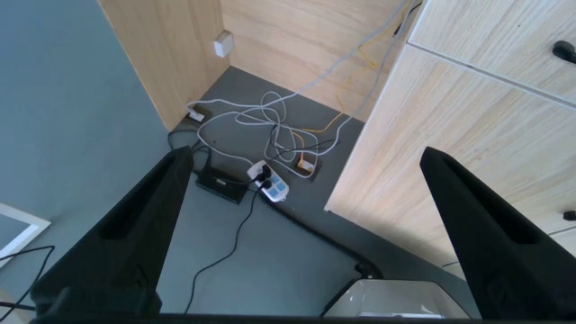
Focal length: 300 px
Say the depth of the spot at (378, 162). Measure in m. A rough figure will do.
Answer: approx. 0.71 metres
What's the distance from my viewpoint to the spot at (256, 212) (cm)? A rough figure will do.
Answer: approx. 106 centimetres
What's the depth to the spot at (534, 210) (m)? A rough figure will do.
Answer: approx. 0.60 metres
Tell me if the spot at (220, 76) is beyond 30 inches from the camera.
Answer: yes
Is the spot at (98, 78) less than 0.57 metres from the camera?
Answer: no
